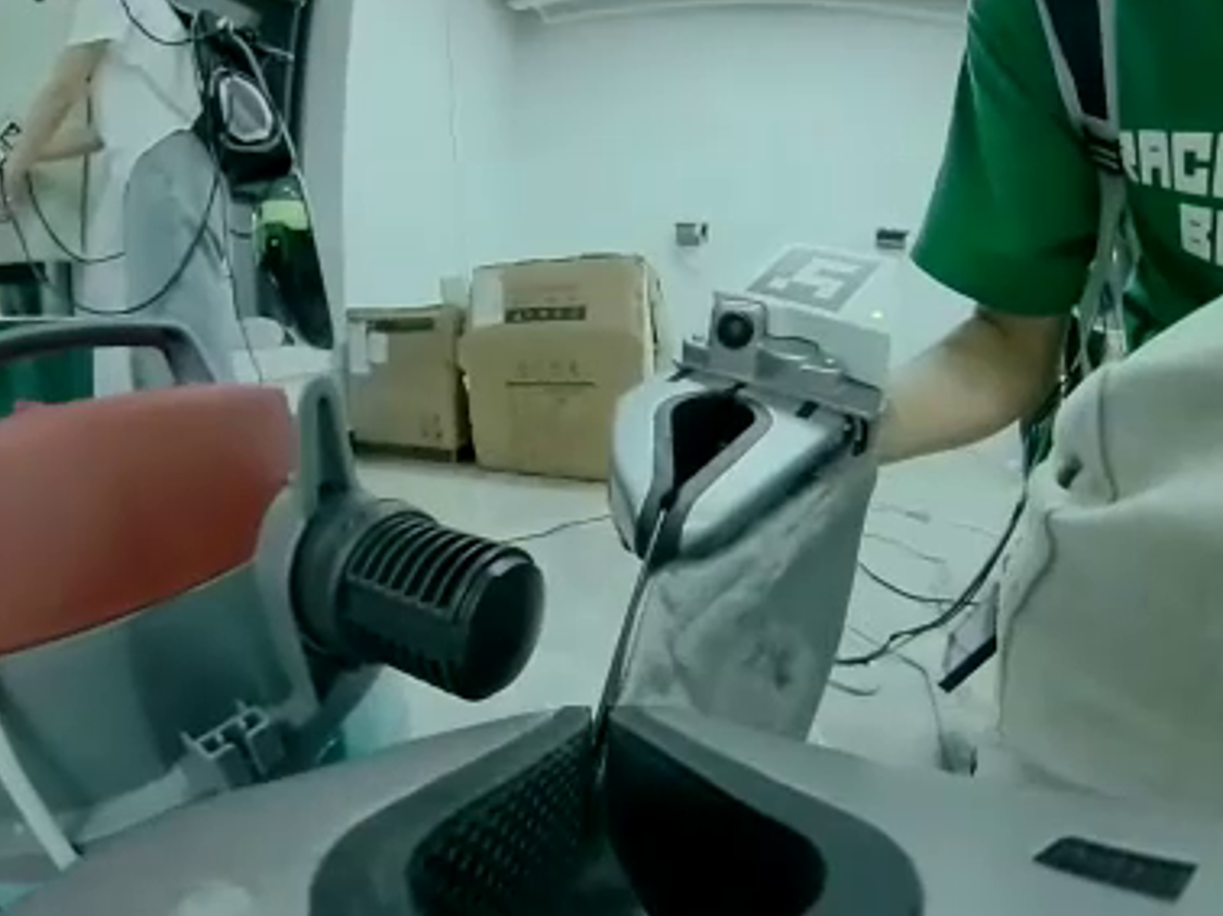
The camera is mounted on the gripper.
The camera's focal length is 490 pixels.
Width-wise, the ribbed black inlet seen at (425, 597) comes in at 4.7 centimetres.
